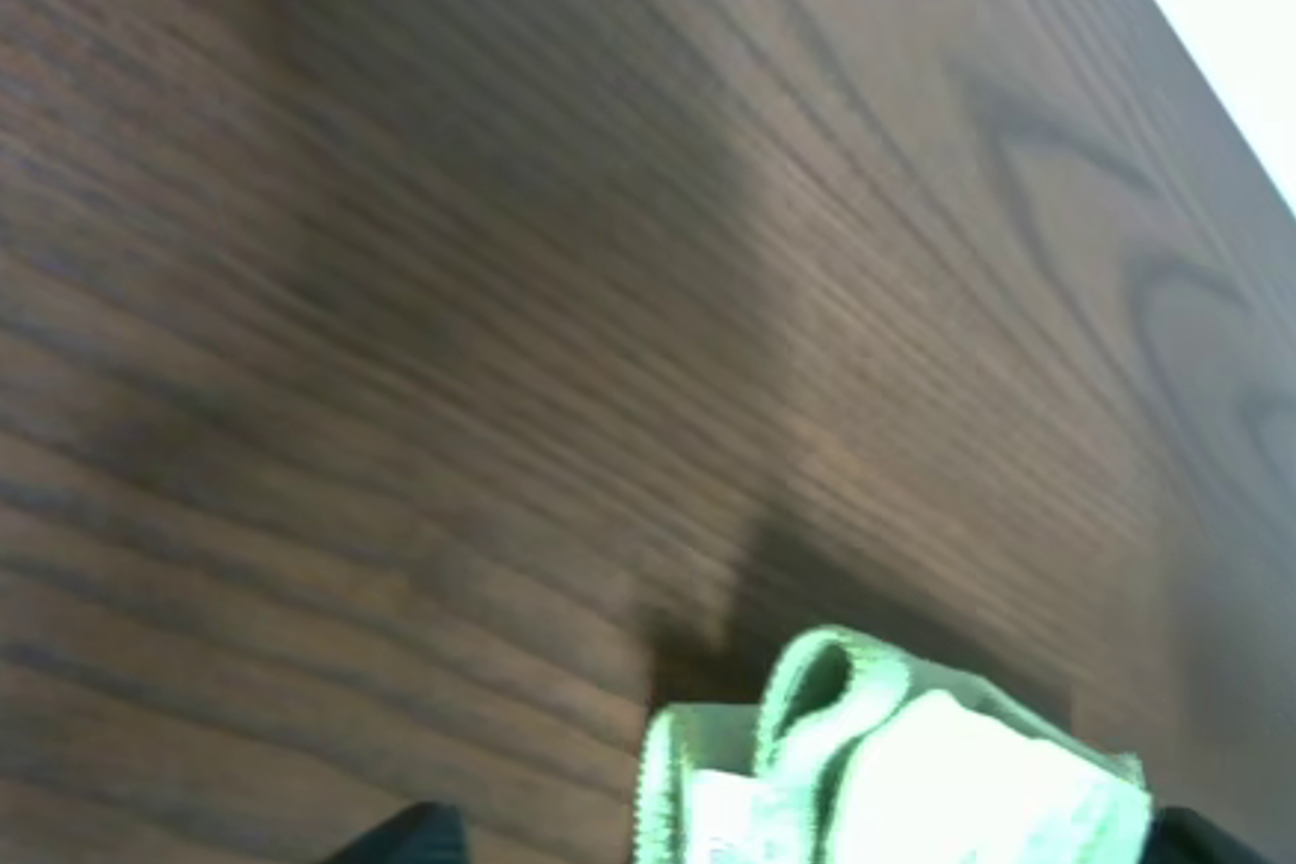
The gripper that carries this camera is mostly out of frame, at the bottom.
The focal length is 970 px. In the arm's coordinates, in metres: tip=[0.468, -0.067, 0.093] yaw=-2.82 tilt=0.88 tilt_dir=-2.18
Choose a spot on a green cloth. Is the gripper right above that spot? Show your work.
Green cloth: pixel (889, 835)
Where the gripper would land: (389, 712)
Error right in the image ≈ 0.091 m
Error up in the image ≈ -0.031 m
Image right, in the arm's axes = (cos(yaw), sin(yaw)) = (cos(-2.82), sin(-2.82)) = (-0.949, -0.316)
Image up, in the arm's axes = (-sin(yaw), cos(yaw)) = (0.316, -0.949)
Move = error right × image right + error up × image up = 0.091 × (-0.949, -0.316) + (-0.031) × (0.316, -0.949) = (-0.096, 0.001) m
Target = tip + move = (0.468, -0.067) + (-0.096, 0.001) = (0.372, -0.066) m
Distance to move = √((-0.096)² + 0.001²) = 0.096 m
Lined up (within 0.02 m)? 0.096 ≥ 0.02, so no
